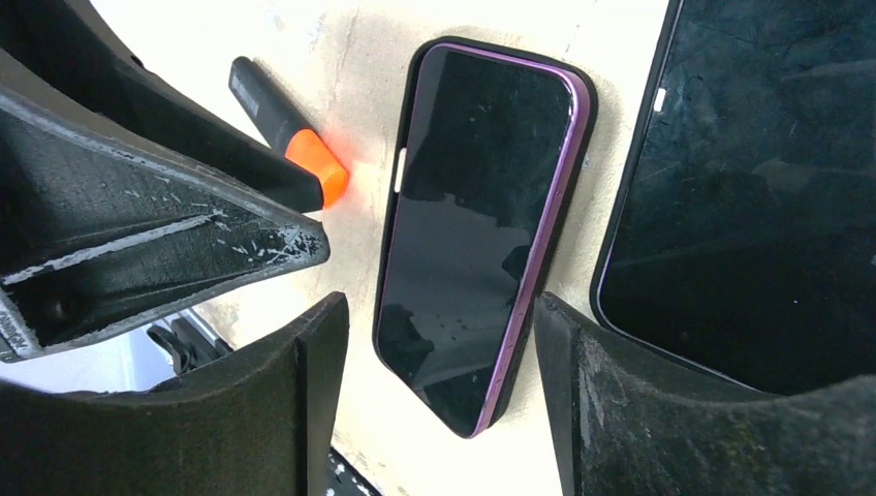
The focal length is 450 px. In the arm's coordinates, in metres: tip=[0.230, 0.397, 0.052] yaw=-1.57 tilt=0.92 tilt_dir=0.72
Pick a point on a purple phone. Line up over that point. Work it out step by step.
Purple phone: pixel (500, 105)
Where the gripper would land: (485, 283)
Error right in the picture: about 0.005 m
Error up in the picture: about 0.063 m
Picture right, in the arm's axes = (cos(yaw), sin(yaw)) = (cos(-1.57), sin(-1.57)) = (0.001, -1.000)
Picture up, in the arm's axes = (-sin(yaw), cos(yaw)) = (1.000, 0.001)
Move = error right * picture right + error up * picture up = 0.005 * (0.001, -1.000) + 0.063 * (1.000, 0.001) = (0.063, -0.005) m
Target = tip + move = (0.230, 0.397) + (0.063, -0.005) = (0.293, 0.392) m
Distance to move = sqrt(0.063^2 + (-0.005)^2) = 0.063 m
Already lined up (within 0.02 m)? 0.063 >= 0.02, so no
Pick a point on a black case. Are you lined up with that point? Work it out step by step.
Black case: pixel (458, 40)
Where the gripper would land: (485, 283)
Error right in the picture: about -0.015 m
Error up in the picture: about 0.086 m
Picture right, in the arm's axes = (cos(yaw), sin(yaw)) = (cos(-1.57), sin(-1.57)) = (0.001, -1.000)
Picture up, in the arm's axes = (-sin(yaw), cos(yaw)) = (1.000, 0.001)
Move = error right * picture right + error up * picture up = -0.015 * (0.001, -1.000) + 0.086 * (1.000, 0.001) = (0.086, 0.015) m
Target = tip + move = (0.230, 0.397) + (0.086, 0.015) = (0.316, 0.412) m
Distance to move = sqrt(0.086^2 + 0.015^2) = 0.087 m
Lined up (within 0.02 m)? 0.087 >= 0.02, so no
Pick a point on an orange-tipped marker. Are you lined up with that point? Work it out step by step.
Orange-tipped marker: pixel (287, 131)
Where the gripper would land: (485, 283)
Error right in the picture: about -0.119 m
Error up in the picture: about 0.056 m
Picture right, in the arm's axes = (cos(yaw), sin(yaw)) = (cos(-1.57), sin(-1.57)) = (0.001, -1.000)
Picture up, in the arm's axes = (-sin(yaw), cos(yaw)) = (1.000, 0.001)
Move = error right * picture right + error up * picture up = -0.119 * (0.001, -1.000) + 0.056 * (1.000, 0.001) = (0.056, 0.119) m
Target = tip + move = (0.230, 0.397) + (0.056, 0.119) = (0.286, 0.516) m
Distance to move = sqrt(0.056^2 + 0.119^2) = 0.132 m
Lined up (within 0.02 m)? 0.132 >= 0.02, so no
